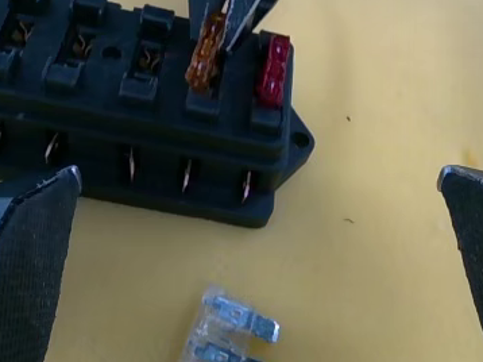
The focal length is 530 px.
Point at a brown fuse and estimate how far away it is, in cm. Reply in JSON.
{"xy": [207, 56], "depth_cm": 12.4}
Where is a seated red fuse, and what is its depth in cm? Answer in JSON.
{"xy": [274, 69], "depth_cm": 13.1}
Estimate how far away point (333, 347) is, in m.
0.125
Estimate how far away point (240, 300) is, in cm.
12.9
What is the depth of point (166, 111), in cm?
12.7
